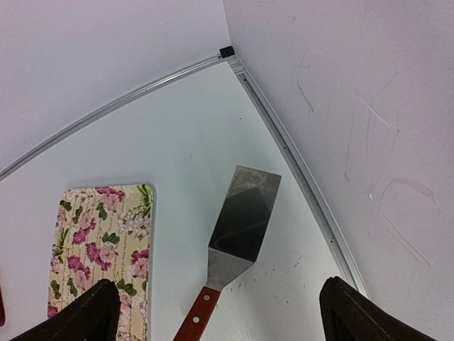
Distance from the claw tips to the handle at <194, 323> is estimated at 18.1 cm.
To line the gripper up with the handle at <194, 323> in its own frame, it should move 3.2 cm to the left and 16.3 cm down.
